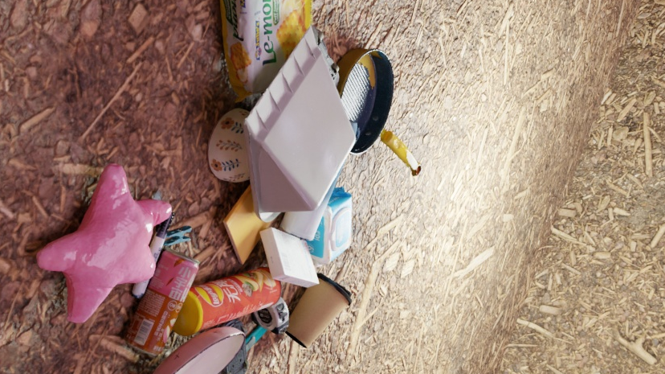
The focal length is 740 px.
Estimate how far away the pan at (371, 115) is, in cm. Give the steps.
Opposite edges: (377, 49), (413, 175)
Physical size parallel to the image plane ≈ 25.2 cm
Apparent size = sqrt((413 - 377)^2 + (175 - 49)^2) = 131 px
Distance from the camera = focal length * physical size / apparent size = 740 * 25.2 / 131 = 142.4 cm
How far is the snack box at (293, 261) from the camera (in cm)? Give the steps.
Opposite edges: (260, 232), (318, 283)
Physical size parallel to the image plane ≈ 13.3 cm
Apparent size = sqrt((318 - 260)^2 + (283 - 232)^2) = 77 px
Distance from the camera = focal length * physical size / apparent size = 740 * 13.3 / 77 = 127.8 cm
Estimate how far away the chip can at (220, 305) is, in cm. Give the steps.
Opposite edges: (173, 325), (281, 285)
Physical size parallel to the image plane ≈ 18.2 cm
Apparent size = sqrt((281 - 173)^2 + (325 - 285)^2) = 115 px
Distance from the camera = focal length * physical size / apparent size = 740 * 18.2 / 115 = 117.1 cm
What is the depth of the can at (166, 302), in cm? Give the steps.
Opposite edges: (181, 254), (140, 351)
Physical size parallel to the image plane ≈ 14.9 cm
Apparent size = sqrt((181 - 140)^2 + (351 - 254)^2) = 105 px
Distance from the camera = focal length * physical size / apparent size = 740 * 14.9 / 105 = 105.0 cm
